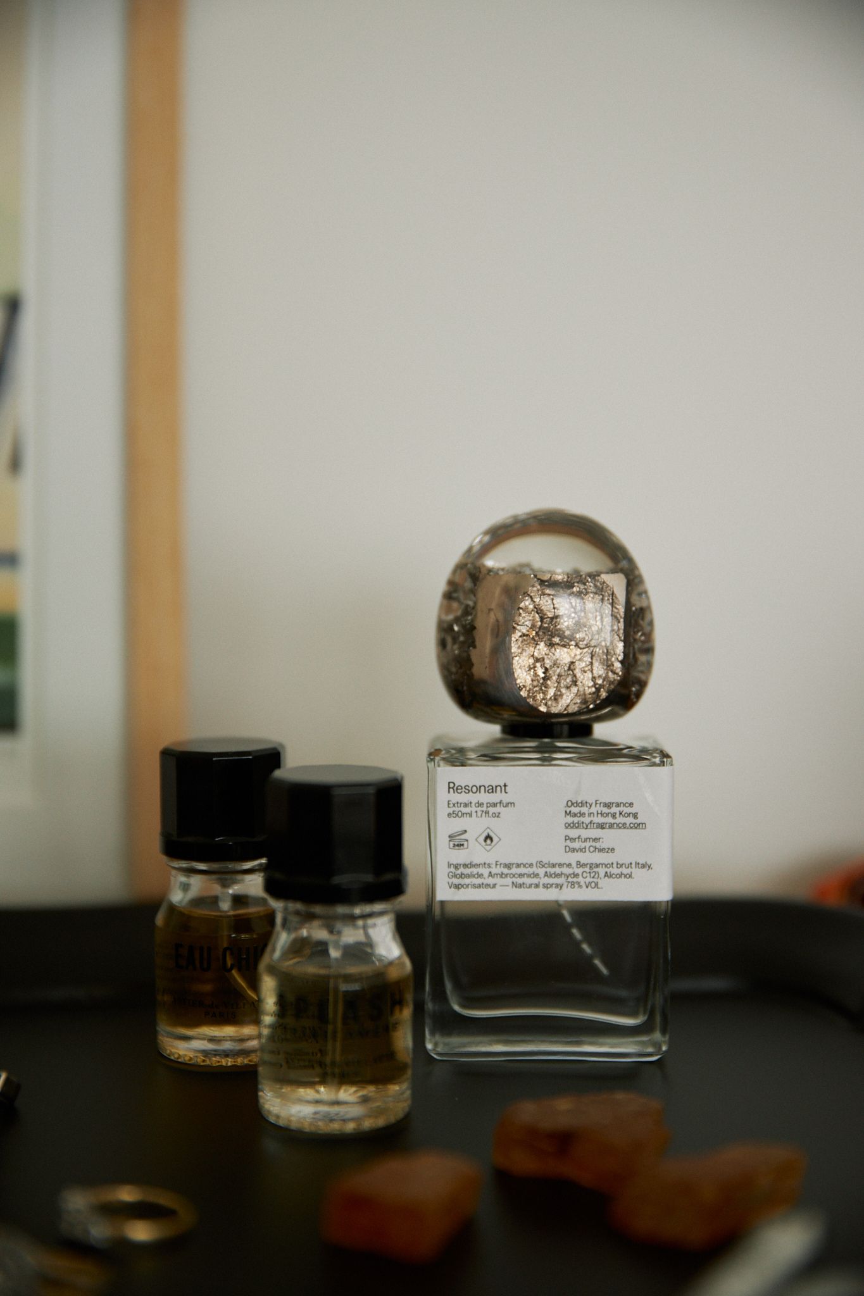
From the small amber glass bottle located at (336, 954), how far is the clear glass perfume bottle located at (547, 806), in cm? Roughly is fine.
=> 6 centimeters.
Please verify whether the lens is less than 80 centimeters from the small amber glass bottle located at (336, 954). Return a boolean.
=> True
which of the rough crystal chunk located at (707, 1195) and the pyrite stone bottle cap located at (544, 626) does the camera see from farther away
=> The pyrite stone bottle cap.
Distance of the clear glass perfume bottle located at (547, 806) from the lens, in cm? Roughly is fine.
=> 36 centimeters.
